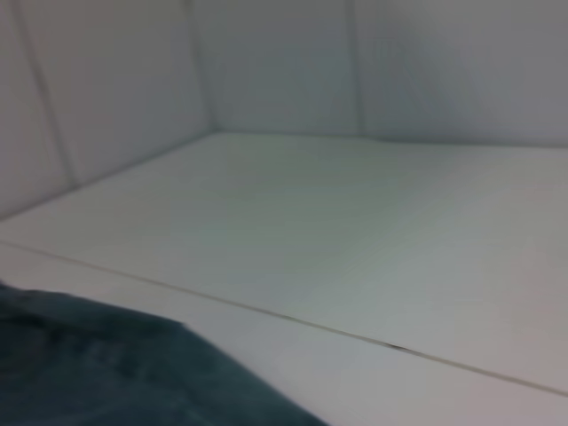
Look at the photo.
The z-distance from the camera to the denim at (98, 364) is 470 mm.
The z-distance from the camera to the surface at (168, 294) is 589 mm.
The z-distance from the camera to the surface at (248, 298) is 556 mm.
The z-distance from the camera to the surface at (420, 297) is 517 mm.
The z-distance from the camera to the surface at (297, 191) is 839 mm.
The z-distance from the camera to the surface at (215, 59) is 1146 mm.
The surface at (421, 220) has a depth from the camera of 680 mm.
